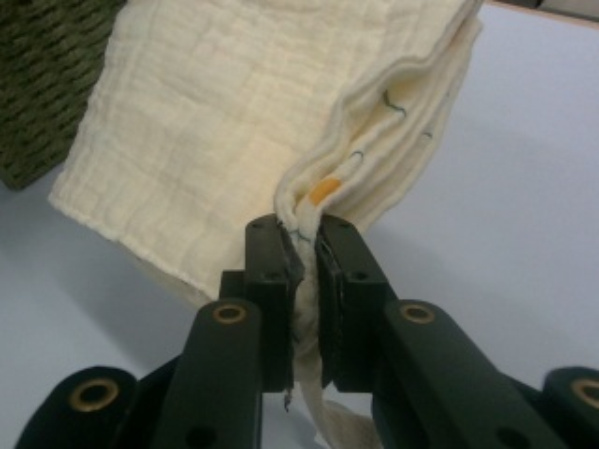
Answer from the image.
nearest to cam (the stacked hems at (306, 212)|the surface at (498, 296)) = stacked hems at (306, 212)
